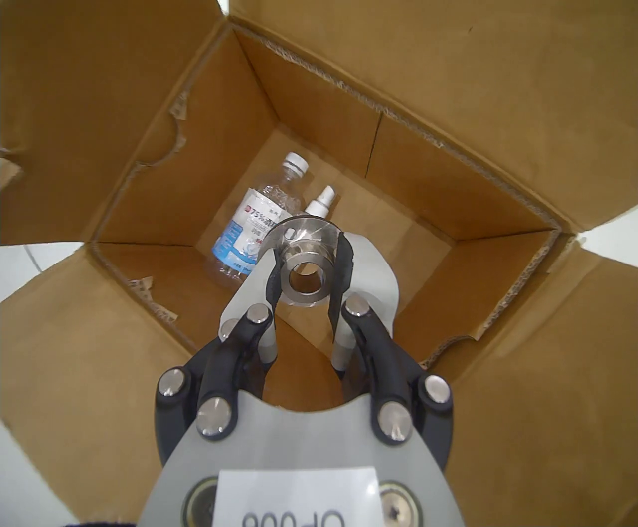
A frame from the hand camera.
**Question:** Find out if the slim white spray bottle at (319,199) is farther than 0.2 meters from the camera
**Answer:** yep

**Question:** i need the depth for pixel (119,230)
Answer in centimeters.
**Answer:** It's about 22.4 centimeters away.

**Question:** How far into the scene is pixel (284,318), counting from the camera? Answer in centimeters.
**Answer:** The camera is 32.9 centimeters from pixel (284,318).

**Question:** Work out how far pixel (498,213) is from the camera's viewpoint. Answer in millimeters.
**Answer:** I'd say 172 millimeters.

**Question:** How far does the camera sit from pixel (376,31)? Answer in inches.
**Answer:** I'd say 5.1 inches.

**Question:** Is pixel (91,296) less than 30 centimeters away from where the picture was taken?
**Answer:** yep

